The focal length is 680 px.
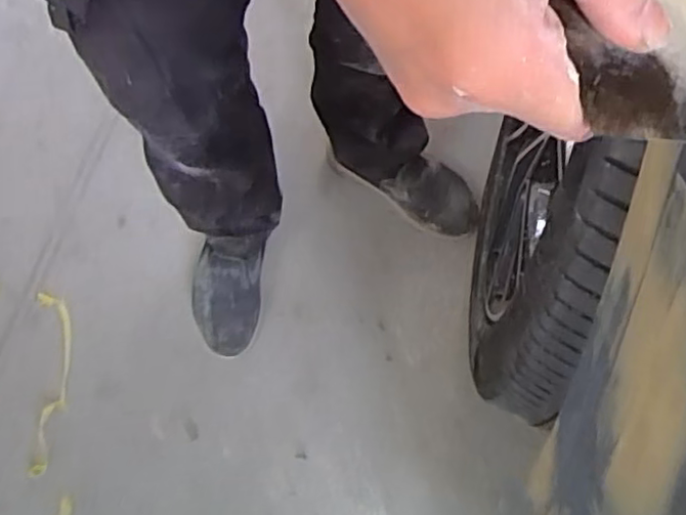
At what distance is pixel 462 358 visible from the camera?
3.296 feet

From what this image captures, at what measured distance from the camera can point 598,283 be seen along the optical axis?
1.509ft

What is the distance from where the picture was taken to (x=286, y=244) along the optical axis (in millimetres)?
1055

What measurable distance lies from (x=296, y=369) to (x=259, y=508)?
0.199 m

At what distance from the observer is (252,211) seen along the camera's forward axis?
2.994ft

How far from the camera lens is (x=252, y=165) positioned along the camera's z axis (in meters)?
0.858

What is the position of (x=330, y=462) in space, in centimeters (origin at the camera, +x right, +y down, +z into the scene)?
(-1.8, 29.2, 96.6)

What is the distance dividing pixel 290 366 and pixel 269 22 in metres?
0.536

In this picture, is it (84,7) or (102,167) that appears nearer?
(84,7)

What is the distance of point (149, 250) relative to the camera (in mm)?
1080

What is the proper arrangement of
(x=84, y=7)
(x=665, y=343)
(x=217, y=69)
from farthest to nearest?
(x=217, y=69) → (x=84, y=7) → (x=665, y=343)

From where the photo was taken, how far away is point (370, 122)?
0.906m

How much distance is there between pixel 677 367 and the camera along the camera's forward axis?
10.01 inches

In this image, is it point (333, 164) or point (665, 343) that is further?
point (333, 164)

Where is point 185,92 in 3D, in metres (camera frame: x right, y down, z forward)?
(-0.147, -0.154, 0.636)

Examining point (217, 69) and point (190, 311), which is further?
point (190, 311)

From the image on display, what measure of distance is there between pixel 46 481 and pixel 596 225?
0.843 m

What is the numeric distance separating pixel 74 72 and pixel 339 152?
1.697ft

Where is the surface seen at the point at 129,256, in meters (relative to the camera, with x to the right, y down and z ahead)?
(-0.337, -0.002, 1.081)

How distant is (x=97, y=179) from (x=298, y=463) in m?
0.557

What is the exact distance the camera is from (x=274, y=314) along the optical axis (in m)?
1.020

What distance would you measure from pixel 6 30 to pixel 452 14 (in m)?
1.275

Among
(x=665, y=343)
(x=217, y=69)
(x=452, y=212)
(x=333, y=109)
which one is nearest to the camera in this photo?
(x=665, y=343)
